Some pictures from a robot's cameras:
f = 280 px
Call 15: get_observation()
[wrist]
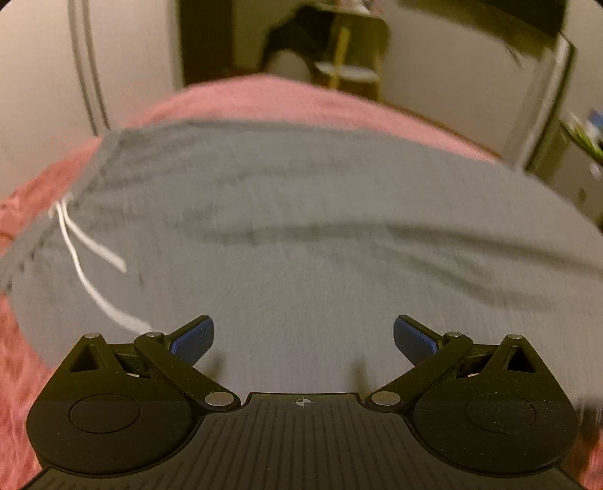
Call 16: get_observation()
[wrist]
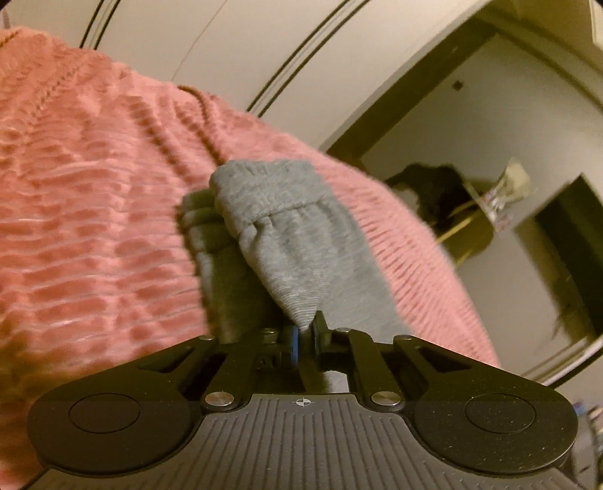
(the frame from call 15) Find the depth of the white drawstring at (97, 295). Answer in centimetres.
21.7 cm
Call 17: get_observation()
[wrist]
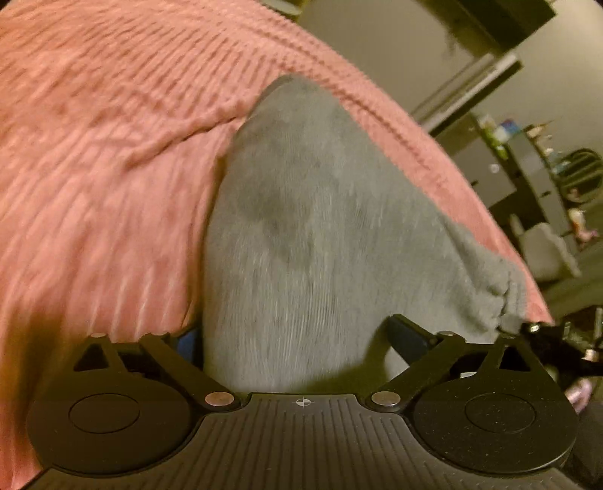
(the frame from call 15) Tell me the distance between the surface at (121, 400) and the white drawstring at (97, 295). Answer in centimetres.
22.5 cm
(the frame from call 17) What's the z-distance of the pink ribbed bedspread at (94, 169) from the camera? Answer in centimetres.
13.3 cm
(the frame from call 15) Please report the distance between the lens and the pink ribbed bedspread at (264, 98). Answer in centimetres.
52.9 cm
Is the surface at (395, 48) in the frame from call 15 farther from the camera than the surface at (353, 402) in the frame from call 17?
Yes
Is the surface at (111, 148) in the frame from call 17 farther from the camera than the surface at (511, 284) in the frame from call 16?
No
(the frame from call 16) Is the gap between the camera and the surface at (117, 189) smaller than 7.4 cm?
No
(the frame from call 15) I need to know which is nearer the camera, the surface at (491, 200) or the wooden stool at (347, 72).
The surface at (491, 200)
